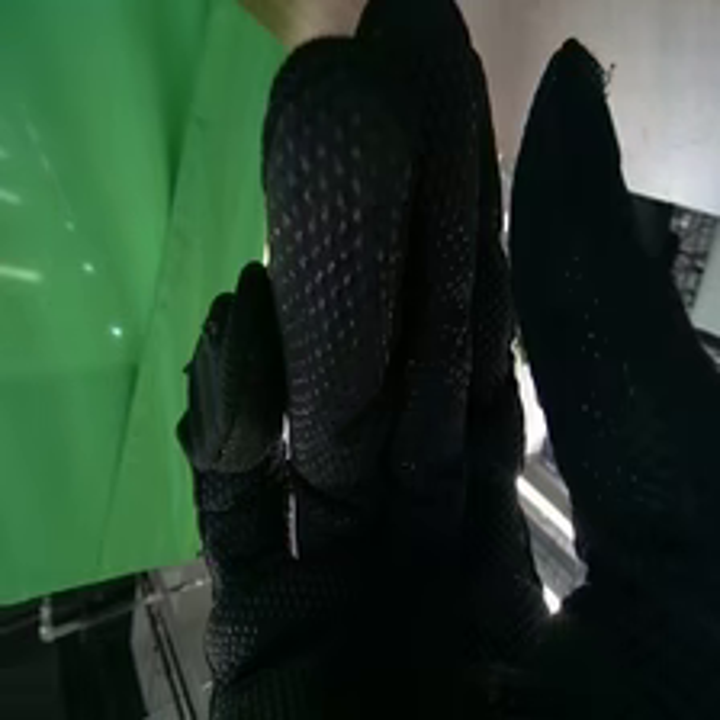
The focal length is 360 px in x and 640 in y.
### Looking at this photo, what's the depth of the point at <27, 287>?
That's 93.2 centimetres.

### In terms of depth, which comes first from the camera: the point at <220, 33> or the point at <258, 233>?
The point at <220, 33>, it seems.

### Measure the straight-line distance from the point at <258, 233> to the point at <59, 40>.
Straight line: 55.8 centimetres.

### Is the point at <146, 216> less than 50 centimetres away from where the picture was taken?
No.

